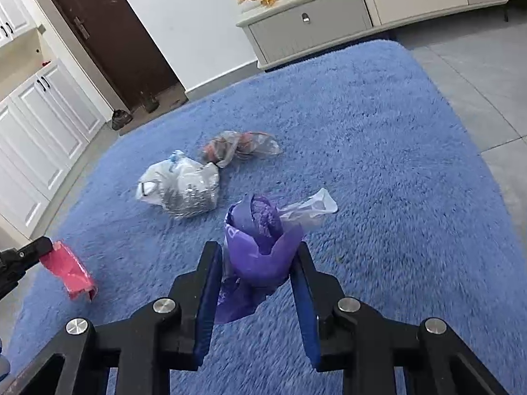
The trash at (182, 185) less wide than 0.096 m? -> Yes.
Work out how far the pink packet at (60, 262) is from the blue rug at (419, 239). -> Approx. 0.313 m.
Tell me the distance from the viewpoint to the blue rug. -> Approx. 0.158 m.
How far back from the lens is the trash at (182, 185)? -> Approx. 0.273 m.
